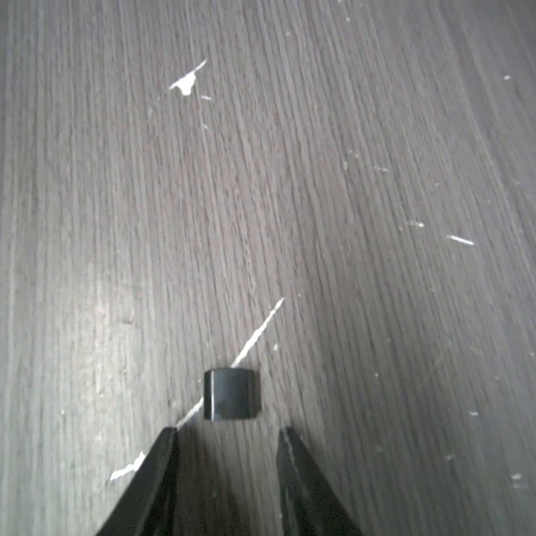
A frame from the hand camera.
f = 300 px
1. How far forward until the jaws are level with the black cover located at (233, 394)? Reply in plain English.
Measured along the approach axis, the fingertips are short of the black cover located at (233, 394) by 0.7 cm.
